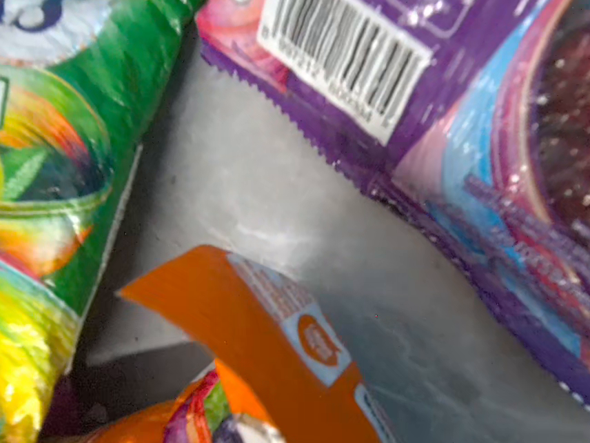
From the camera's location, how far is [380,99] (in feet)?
0.29

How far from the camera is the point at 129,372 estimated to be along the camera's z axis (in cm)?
15.9

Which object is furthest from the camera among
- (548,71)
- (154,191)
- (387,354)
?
(154,191)

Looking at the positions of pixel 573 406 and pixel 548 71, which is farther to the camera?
pixel 573 406

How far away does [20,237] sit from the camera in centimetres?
11.5

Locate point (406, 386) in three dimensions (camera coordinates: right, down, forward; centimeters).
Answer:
(2.8, 3.9, 11.3)

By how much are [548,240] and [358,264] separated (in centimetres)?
4.8

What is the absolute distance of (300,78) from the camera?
0.10 m

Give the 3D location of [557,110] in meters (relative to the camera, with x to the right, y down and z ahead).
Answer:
(0.042, -0.016, 0.073)

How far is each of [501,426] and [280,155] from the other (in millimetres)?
84

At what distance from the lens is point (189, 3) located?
0.423 ft

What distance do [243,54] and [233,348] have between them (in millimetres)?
64

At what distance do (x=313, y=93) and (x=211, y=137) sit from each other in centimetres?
4.6

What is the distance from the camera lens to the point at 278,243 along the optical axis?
12.8cm

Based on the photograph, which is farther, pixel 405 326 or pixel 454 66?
pixel 405 326

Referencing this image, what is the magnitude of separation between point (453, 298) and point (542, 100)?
0.157 feet

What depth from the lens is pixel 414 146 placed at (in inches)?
3.48

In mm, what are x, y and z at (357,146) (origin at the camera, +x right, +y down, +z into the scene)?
(13, -14, 99)

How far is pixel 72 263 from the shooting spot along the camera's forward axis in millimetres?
116

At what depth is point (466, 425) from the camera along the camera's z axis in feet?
0.35

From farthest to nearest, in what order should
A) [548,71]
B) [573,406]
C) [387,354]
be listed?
[387,354], [573,406], [548,71]

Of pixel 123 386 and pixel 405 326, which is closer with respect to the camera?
pixel 405 326
